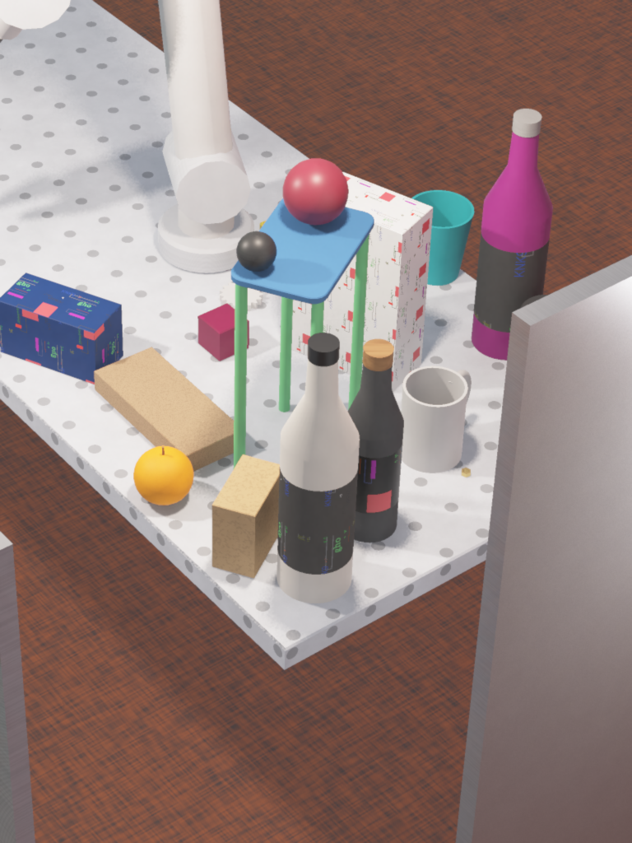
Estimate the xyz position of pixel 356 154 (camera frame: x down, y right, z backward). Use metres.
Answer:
(-0.522, 0.080, -4.463)

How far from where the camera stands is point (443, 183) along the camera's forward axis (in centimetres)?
439.5

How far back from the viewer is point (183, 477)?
7.734ft

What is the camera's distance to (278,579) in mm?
2297

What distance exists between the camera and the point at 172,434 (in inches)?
95.76

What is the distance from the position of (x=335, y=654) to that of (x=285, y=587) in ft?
3.768

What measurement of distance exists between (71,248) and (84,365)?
25.7 cm

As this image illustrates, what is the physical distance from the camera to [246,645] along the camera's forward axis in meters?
3.428

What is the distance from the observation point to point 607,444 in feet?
6.040

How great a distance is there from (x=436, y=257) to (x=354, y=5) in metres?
2.353

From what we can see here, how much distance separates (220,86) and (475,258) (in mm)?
1681

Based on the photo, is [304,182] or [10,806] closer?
[10,806]

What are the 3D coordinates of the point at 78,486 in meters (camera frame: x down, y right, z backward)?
(0.106, -0.384, -3.691)

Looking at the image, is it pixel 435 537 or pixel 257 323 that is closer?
pixel 435 537

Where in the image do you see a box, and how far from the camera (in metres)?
[246,517], 2.256 metres

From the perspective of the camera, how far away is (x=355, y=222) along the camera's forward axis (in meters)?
2.314

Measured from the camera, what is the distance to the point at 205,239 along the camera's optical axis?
2694mm

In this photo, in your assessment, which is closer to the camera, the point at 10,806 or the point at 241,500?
the point at 10,806
